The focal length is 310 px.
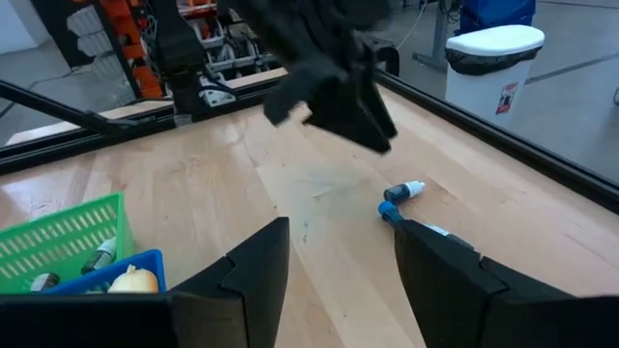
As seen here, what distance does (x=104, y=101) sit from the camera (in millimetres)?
2836

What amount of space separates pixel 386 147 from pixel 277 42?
0.422ft

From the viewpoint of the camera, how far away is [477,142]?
0.429 meters

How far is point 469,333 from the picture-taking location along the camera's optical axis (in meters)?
0.064

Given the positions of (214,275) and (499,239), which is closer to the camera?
(214,275)

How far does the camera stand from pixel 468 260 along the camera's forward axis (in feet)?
0.236

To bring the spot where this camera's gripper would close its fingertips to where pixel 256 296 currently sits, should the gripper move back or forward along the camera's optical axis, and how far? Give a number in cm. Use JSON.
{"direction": "back", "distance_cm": 4.3}

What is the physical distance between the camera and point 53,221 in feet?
1.038

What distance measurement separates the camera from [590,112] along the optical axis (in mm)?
2012

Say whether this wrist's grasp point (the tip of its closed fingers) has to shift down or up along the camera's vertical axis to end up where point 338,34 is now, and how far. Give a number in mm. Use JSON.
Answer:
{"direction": "up", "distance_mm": 135}

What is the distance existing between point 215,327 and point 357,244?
10.97 inches

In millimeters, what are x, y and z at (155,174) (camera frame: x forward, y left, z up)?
(458, 230, 2)

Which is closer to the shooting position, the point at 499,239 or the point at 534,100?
the point at 499,239

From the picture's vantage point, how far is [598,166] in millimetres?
1599

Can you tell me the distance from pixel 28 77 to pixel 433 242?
5135 mm

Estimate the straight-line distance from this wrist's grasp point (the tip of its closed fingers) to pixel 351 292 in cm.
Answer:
18.5

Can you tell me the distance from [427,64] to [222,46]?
6.345 feet

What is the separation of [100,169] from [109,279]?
0.305 meters

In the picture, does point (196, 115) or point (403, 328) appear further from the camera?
point (196, 115)

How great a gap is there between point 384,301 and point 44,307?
261 mm

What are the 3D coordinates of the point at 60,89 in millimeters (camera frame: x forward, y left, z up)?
(3278, 2660, 915)

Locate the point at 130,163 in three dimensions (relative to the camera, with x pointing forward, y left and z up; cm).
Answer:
(48.9, 28.5, 1.9)

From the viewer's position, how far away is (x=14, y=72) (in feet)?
13.038

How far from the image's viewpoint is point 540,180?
0.356 m

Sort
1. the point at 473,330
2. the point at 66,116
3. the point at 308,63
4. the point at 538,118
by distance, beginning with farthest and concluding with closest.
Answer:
1. the point at 538,118
2. the point at 66,116
3. the point at 308,63
4. the point at 473,330

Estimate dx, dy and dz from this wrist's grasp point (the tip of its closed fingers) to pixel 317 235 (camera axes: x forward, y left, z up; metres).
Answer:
(0.220, 0.004, -0.044)

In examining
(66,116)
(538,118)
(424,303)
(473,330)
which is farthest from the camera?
(538,118)
